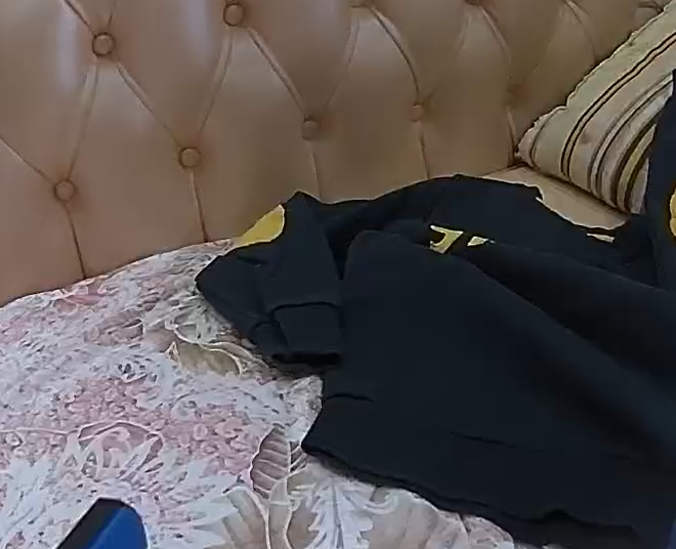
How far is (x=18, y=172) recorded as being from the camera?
0.550 meters

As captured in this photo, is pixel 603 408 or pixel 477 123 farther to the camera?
pixel 477 123

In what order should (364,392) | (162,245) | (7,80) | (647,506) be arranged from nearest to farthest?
(647,506) → (364,392) → (7,80) → (162,245)

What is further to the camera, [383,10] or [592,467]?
[383,10]

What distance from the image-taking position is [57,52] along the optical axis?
20.44 inches

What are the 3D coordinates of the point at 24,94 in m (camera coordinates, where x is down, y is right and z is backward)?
(-0.173, -0.297, -0.525)

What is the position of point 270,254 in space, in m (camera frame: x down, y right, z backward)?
(-0.016, -0.054, -0.506)

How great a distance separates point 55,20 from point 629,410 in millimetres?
556

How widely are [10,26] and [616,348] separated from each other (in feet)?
1.848

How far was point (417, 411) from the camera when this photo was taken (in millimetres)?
364

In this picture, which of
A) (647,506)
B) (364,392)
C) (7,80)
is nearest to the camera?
(647,506)

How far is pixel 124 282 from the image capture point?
56.8 cm

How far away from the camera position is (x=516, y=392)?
360mm

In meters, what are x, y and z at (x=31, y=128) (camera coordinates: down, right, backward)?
(-0.143, -0.294, -0.541)

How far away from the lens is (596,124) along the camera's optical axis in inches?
23.75

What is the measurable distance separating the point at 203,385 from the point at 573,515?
9.86 inches

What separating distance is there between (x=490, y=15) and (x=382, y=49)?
13.4cm

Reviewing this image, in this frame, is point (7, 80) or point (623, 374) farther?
point (7, 80)

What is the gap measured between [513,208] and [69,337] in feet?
1.327

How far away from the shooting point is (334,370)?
40.9cm

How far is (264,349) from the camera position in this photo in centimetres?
43.0

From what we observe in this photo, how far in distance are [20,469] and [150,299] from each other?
20.1 centimetres

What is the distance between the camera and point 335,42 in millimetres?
608
